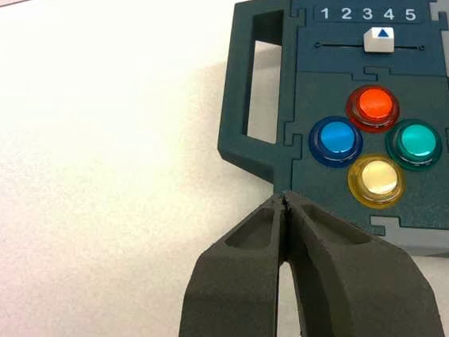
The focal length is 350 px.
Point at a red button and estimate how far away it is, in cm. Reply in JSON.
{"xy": [371, 110], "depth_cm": 20.9}
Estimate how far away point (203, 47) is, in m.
0.344
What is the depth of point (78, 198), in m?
0.296
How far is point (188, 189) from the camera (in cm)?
29.5
